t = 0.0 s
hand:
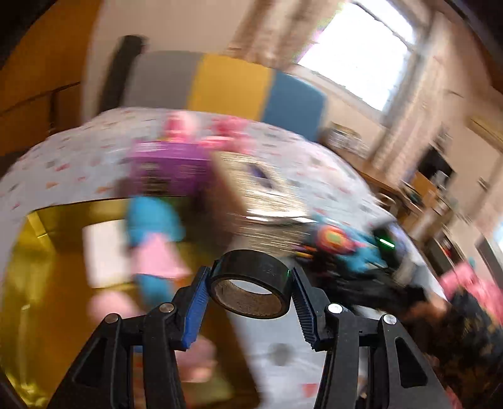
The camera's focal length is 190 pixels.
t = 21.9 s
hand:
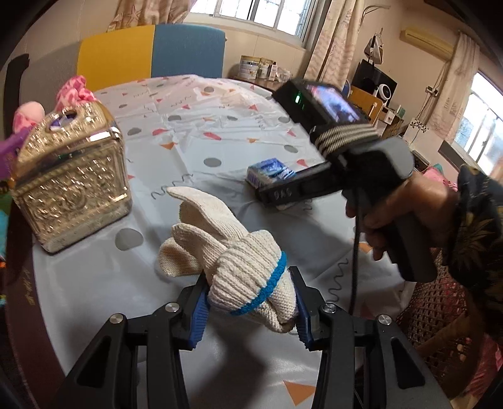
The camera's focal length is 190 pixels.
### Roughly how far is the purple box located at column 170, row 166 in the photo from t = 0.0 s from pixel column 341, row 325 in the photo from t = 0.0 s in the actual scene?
The distance is about 27.5 cm.

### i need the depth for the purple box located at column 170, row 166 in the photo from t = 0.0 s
Maybe 25.7 cm.

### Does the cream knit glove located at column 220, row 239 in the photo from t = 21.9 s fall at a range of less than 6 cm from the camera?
No

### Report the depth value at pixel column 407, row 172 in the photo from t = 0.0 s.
Close to 131.7 cm.

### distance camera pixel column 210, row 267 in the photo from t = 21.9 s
Depth: 10.3 cm.

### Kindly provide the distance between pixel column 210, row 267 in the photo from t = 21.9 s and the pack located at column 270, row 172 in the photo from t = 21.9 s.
It comes to 17.6 cm.

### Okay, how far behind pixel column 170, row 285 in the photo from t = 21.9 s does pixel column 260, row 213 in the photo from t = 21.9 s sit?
8.6 cm.

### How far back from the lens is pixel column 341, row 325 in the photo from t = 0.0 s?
6.4 cm from the camera.

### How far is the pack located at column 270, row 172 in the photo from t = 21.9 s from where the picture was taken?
Roughly 24.7 cm from the viewpoint.

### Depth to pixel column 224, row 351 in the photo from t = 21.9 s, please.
Roughly 11.6 cm.

